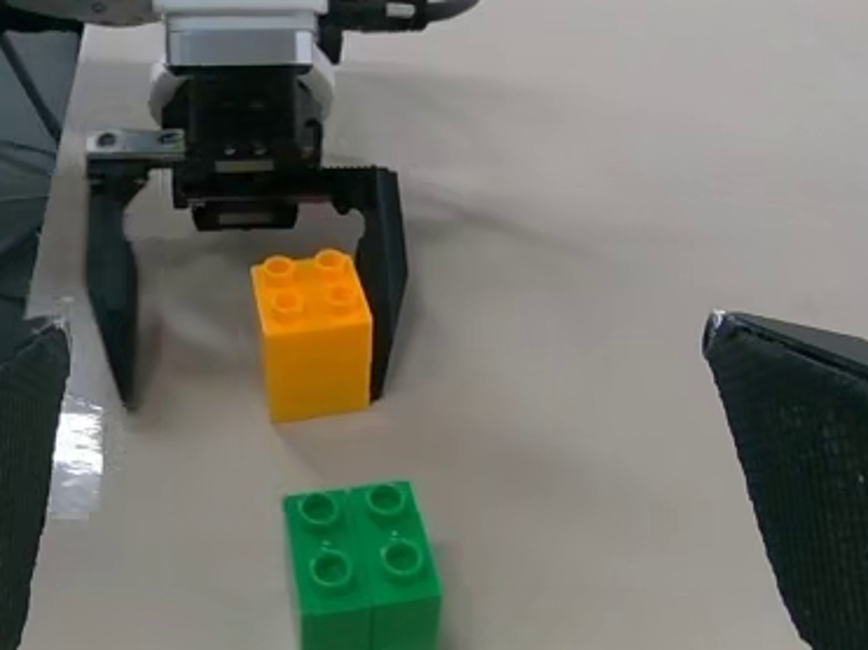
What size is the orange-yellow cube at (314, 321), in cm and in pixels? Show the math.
Actual size ≈ 4.5 cm
Endpoints: (307, 260), (325, 415)
Size in pixels = √((325 − 307)² + (415 − 260)²) = 156 px
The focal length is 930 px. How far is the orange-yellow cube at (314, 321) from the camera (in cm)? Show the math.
Distance = focal length × actual size ÷ size in pixels = 930 × 4.5 ÷ 156 = 26.8 cm
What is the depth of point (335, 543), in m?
0.194
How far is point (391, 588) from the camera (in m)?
0.186
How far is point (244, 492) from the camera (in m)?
0.249
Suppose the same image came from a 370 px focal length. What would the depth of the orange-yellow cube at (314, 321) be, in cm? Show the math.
Distance = focal length × actual size ÷ size in pixels = 370 × 4.5 ÷ 156 = 10.7 cm
